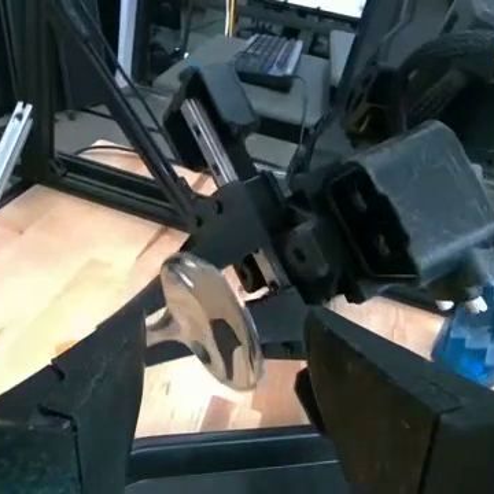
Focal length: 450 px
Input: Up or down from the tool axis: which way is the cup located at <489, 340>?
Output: Down
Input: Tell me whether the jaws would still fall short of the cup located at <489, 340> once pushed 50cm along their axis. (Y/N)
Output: N
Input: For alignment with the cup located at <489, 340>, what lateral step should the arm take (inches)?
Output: Right 10.7in
